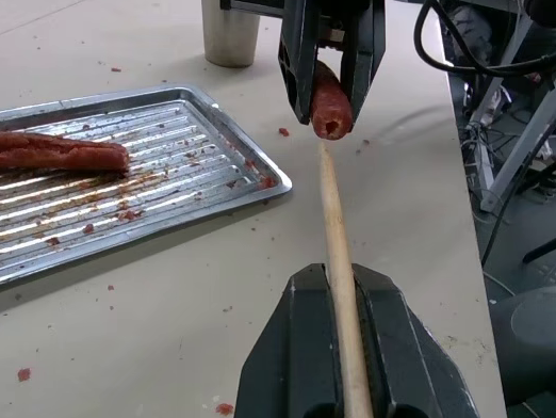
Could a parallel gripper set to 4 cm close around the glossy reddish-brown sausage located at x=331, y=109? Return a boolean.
true

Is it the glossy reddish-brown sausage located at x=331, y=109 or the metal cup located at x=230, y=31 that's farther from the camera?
metal cup

